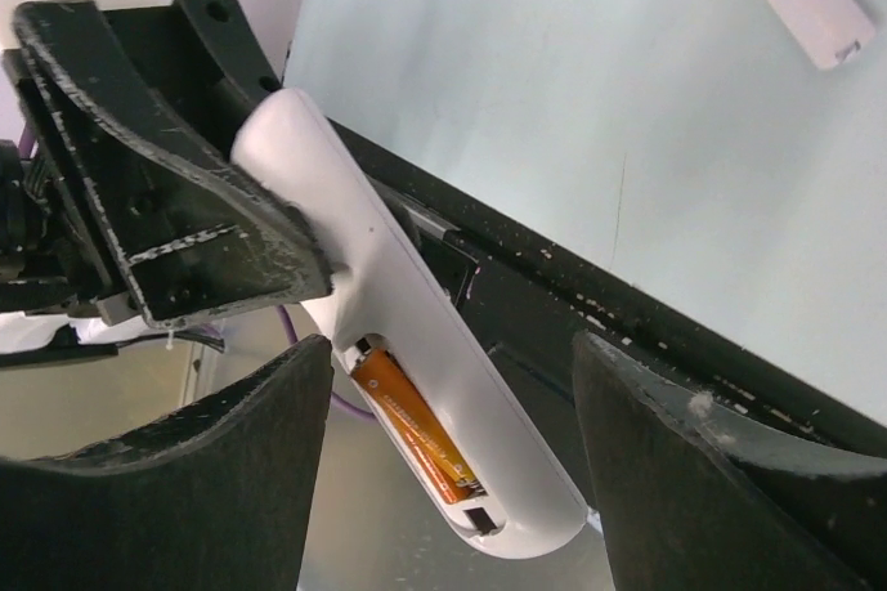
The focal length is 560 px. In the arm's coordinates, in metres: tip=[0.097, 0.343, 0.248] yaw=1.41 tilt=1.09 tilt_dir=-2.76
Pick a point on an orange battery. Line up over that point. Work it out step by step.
Orange battery: pixel (379, 375)
Spot straight below the gripper: (739, 307)
Gap right in the picture ~ -0.009 m
Gap up in the picture ~ -0.007 m
Picture right, in the arm's axes = (cos(yaw), sin(yaw)) = (cos(1.41), sin(1.41)) = (0.160, 0.987)
Picture up, in the arm's axes = (-sin(yaw), cos(yaw)) = (-0.987, 0.160)
Move = gap right * picture right + gap up * picture up = -0.009 * (0.160, 0.987) + (-0.007) * (-0.987, 0.160) = (0.005, -0.010) m
Target = tip + move = (0.097, 0.343) + (0.005, -0.010) = (0.102, 0.333) m
Distance to move = sqrt(0.005**2 + (-0.010)**2) = 0.011 m
Lined up before the move (within 0.02 m)? 0.011 < 0.02, so yes
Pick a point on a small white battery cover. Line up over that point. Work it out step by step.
Small white battery cover: pixel (815, 5)
Spot straight below the gripper: (739, 307)
Gap right in the picture ~ 0.036 m
Gap up in the picture ~ 0.157 m
Picture right, in the arm's axes = (cos(yaw), sin(yaw)) = (cos(1.41), sin(1.41)) = (0.160, 0.987)
Picture up, in the arm's axes = (-sin(yaw), cos(yaw)) = (-0.987, 0.160)
Move = gap right * picture right + gap up * picture up = 0.036 * (0.160, 0.987) + 0.157 * (-0.987, 0.160) = (-0.149, 0.061) m
Target = tip + move = (0.097, 0.343) + (-0.149, 0.061) = (-0.052, 0.404) m
Distance to move = sqrt((-0.149)**2 + 0.061**2) = 0.161 m
Lined up before the move (within 0.02 m)? 0.161 >= 0.02, so no
